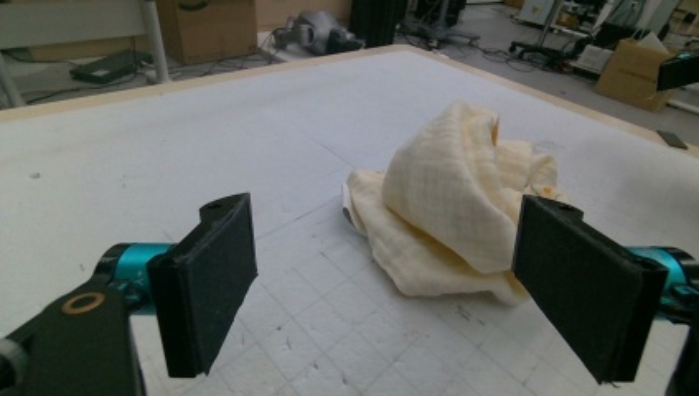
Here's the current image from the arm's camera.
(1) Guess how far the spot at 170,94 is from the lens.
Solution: ~0.36 m
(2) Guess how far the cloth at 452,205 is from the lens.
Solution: ~0.17 m
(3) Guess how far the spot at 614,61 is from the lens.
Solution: ~2.52 m
